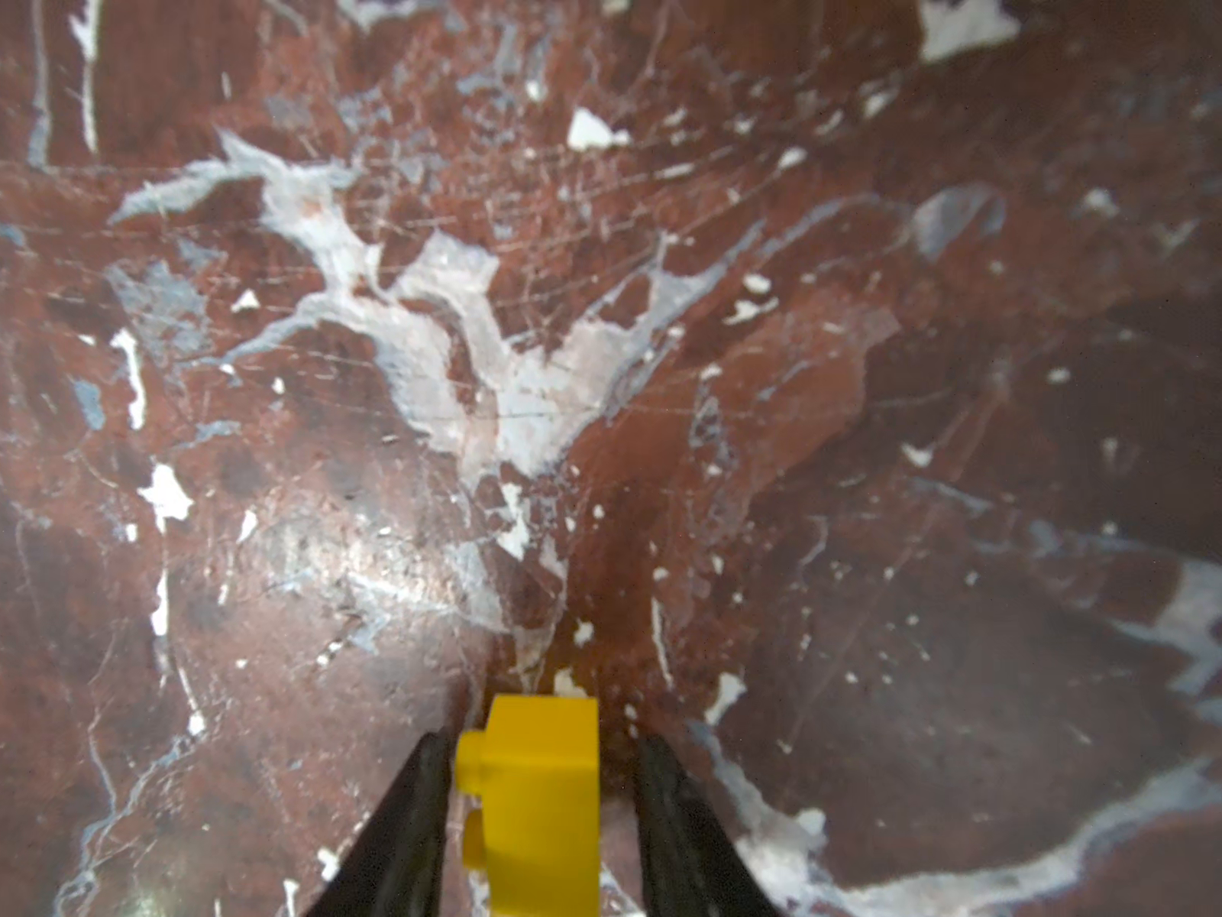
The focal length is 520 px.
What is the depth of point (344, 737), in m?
0.104
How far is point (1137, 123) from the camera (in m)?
0.068
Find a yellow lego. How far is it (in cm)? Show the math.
Pixel: (531, 762)
Edges: (481, 807), (598, 805)
Span in pixels = sqrt((598 - 481)^2 + (807 - 805)^2) = 117 px
Actual span: about 1.9 cm
Distance from the camera = focal length * actual span / span in pixels = 520 * 1.9 / 117 = 8.4 cm
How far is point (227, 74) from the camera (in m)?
0.080
